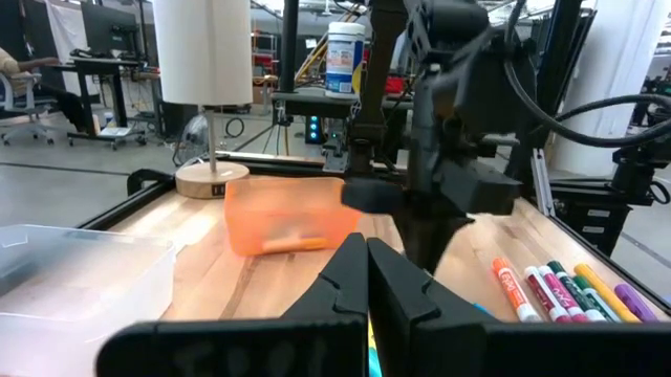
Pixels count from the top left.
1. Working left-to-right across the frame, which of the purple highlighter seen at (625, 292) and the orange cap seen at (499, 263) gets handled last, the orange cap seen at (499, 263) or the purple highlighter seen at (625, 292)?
The purple highlighter
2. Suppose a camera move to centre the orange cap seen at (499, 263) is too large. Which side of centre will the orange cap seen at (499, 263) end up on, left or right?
Left
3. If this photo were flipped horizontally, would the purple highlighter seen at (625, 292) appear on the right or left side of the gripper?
Left
